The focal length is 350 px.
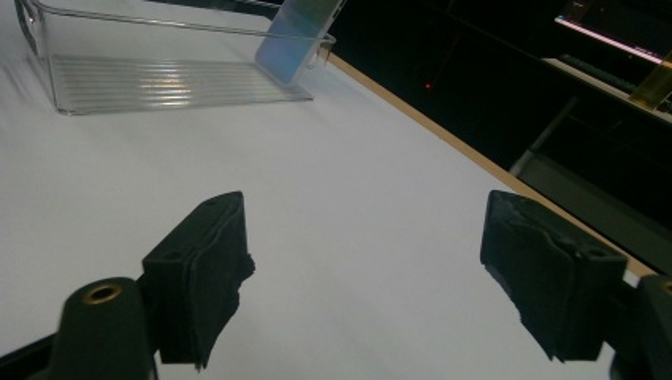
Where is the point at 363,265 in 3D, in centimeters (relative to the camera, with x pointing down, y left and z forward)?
(5.0, -2.0, 23.4)

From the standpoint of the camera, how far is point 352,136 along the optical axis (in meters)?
0.373

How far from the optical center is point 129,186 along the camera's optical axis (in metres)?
0.216

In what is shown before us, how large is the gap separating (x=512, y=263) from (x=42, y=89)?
32.8 centimetres

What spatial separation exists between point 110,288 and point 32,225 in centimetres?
16.0

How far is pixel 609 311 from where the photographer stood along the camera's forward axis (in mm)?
65

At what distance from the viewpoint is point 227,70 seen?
0.391m

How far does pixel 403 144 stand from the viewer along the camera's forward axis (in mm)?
403

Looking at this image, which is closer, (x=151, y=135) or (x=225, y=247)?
(x=225, y=247)

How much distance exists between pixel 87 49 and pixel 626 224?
180.4 centimetres

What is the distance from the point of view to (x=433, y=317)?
0.722ft

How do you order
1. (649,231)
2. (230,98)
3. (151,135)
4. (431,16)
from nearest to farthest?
1. (151,135)
2. (230,98)
3. (431,16)
4. (649,231)

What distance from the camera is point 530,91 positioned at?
4.933 feet

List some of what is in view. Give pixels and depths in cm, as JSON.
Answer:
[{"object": "tray", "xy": [157, 78], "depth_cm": 32.4}]

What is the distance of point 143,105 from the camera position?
0.286 m

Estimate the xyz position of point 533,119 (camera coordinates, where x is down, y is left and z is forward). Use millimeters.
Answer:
(-318, -883, 1518)

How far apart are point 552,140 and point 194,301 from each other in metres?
1.727

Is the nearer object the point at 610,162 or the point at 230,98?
the point at 230,98
